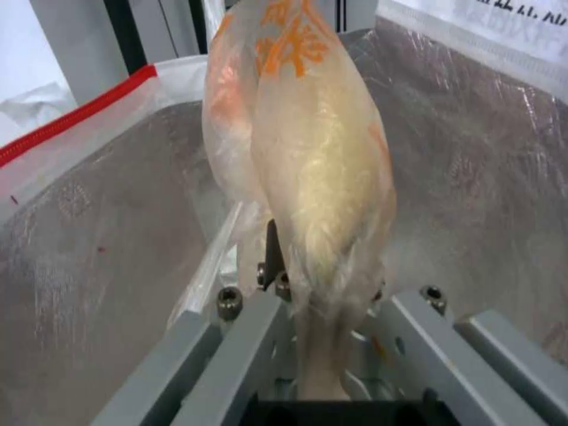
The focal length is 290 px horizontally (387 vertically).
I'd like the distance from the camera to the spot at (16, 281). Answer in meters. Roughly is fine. Close to 0.20 meters.
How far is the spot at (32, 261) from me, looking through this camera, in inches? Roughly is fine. It's about 8 inches away.
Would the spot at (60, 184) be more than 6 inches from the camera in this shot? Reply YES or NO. YES
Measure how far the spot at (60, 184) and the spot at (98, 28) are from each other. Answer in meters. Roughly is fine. approx 0.71 meters
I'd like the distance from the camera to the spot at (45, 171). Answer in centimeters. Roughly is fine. Depth: 21 centimeters.
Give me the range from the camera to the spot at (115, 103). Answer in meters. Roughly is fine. It's 0.24 meters away.
